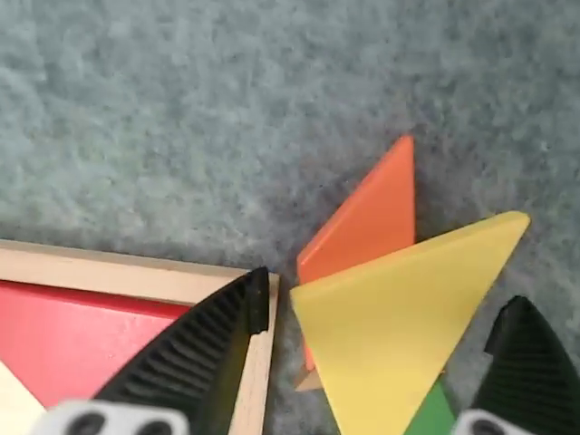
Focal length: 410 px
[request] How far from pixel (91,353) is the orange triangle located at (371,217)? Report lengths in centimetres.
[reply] 9.7 cm.
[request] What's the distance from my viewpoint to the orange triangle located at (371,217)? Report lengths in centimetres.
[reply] 12.0 cm.
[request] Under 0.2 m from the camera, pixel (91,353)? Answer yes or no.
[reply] Yes.
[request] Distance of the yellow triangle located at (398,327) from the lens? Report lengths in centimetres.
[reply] 11.7 cm.
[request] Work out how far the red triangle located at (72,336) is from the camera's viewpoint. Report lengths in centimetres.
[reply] 13.0 cm.
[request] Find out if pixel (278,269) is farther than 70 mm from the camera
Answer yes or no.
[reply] Yes.
